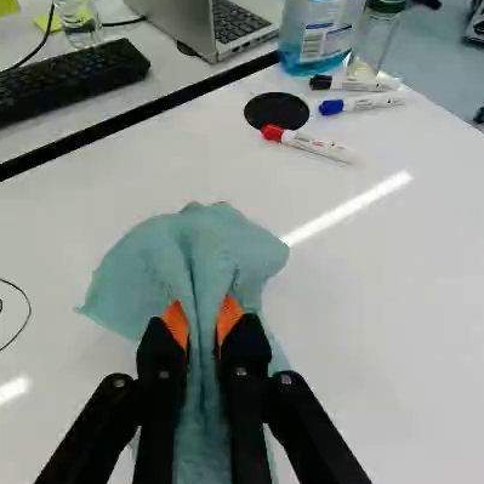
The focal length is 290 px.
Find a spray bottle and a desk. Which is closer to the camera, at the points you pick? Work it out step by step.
Spray bottle: pixel (325, 15), depth: about 37.5 cm
Desk: pixel (447, 319), depth: about 25.6 cm
Depths: 25.6 < 37.5
Closer: desk
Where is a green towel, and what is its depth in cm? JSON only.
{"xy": [192, 246], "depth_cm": 18.2}
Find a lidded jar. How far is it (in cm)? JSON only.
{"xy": [377, 30], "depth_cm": 37.3}
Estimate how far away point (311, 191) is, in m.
0.336
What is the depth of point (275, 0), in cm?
53.0
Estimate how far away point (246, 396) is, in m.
0.116
